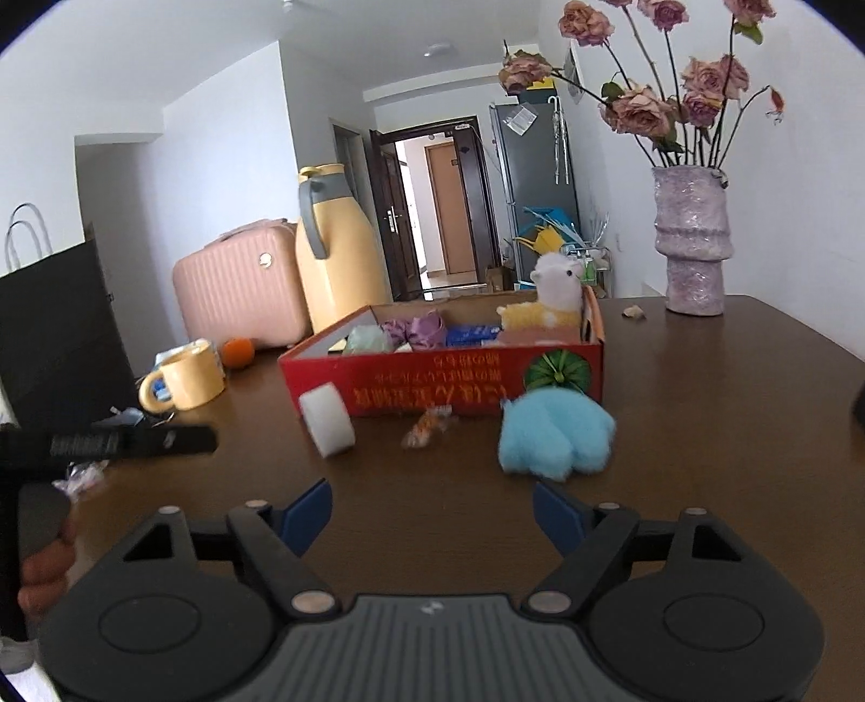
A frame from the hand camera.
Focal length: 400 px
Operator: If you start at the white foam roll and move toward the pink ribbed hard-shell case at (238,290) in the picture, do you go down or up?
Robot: Up
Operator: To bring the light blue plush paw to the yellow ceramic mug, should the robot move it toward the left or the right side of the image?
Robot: Left
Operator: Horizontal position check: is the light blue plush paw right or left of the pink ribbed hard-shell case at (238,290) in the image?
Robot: Right
